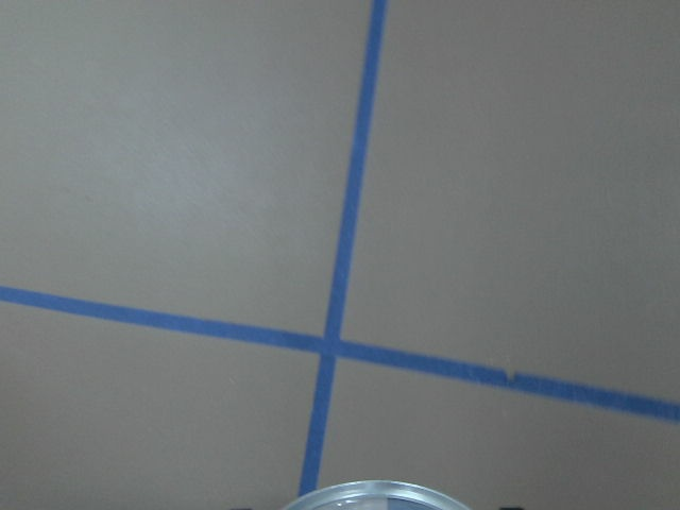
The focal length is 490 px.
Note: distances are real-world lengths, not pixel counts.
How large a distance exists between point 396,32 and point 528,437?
0.259 metres

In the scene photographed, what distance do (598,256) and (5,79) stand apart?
1.437ft

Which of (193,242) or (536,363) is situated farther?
(193,242)

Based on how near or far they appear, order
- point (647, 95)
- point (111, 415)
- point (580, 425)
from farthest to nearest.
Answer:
point (111, 415)
point (647, 95)
point (580, 425)

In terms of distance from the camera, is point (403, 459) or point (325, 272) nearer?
point (403, 459)

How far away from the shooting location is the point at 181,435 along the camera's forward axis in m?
0.304

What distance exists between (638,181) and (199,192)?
10.55 inches

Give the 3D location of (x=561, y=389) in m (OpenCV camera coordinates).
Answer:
(0.120, 0.072, 0.267)

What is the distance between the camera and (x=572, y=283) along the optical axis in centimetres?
27.6

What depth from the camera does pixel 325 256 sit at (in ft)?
1.003

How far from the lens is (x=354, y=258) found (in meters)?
0.302

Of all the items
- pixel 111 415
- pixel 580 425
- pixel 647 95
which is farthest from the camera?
pixel 111 415

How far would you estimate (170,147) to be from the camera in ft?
1.118

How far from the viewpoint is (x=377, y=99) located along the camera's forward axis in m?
0.318

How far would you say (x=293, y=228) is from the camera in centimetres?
31.3

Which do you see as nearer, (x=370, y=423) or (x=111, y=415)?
(x=370, y=423)

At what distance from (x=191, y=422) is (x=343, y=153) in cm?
19.3

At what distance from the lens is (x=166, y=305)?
321 mm

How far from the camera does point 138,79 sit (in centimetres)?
35.5

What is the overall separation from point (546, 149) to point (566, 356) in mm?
120

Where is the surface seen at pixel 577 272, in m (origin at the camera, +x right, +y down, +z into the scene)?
(0.133, 0.009, 0.276)

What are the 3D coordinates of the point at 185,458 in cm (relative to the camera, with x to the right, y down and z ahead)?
(-9.4, 12.3, 30.1)

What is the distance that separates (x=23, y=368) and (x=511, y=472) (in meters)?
0.316
